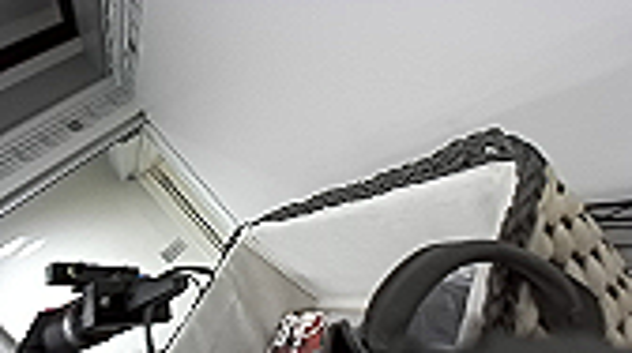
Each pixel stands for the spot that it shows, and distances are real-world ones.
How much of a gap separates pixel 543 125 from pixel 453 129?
0.351ft

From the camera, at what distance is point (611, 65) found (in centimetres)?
29.4

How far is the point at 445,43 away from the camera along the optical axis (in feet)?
1.256

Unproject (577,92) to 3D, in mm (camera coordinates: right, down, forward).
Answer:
(270, -87, 325)

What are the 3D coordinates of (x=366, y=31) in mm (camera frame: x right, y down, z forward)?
(81, -201, 445)

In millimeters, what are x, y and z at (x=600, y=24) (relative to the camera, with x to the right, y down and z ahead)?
(252, -133, 279)

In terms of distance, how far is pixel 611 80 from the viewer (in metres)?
0.301

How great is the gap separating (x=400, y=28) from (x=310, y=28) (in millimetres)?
150

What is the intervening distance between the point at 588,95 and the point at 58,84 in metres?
1.473

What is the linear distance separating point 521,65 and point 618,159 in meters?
0.141

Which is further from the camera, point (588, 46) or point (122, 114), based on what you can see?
point (122, 114)

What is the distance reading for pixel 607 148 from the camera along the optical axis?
0.339 metres

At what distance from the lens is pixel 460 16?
353mm

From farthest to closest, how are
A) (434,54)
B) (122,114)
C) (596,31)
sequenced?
(122,114) → (434,54) → (596,31)

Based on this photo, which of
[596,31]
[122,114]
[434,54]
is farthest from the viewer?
[122,114]

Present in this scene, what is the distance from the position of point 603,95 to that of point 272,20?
1.474 feet

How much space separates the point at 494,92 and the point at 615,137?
4.78 inches

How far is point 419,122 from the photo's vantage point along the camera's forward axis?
485mm

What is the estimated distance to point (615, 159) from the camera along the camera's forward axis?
13.46 inches

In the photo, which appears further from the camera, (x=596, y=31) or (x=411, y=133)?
(x=411, y=133)

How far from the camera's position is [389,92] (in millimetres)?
485

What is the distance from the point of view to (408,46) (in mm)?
418
